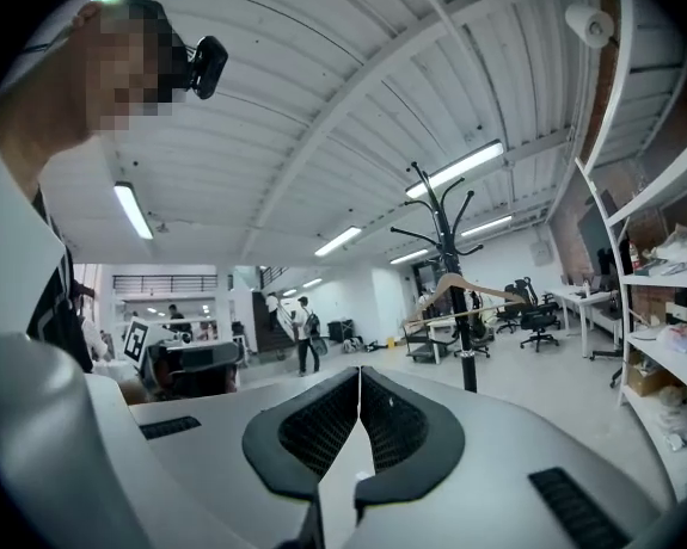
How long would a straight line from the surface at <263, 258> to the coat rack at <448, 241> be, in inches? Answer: 164.8 in or so.
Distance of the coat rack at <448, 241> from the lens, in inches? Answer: 23.9 in.
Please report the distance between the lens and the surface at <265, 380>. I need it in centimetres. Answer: It's roughly 338.9 cm from the lens.
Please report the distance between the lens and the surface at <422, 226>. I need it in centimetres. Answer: I'd estimate 398.1 cm.
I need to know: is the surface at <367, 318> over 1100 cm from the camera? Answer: No
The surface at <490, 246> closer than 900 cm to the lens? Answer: Yes
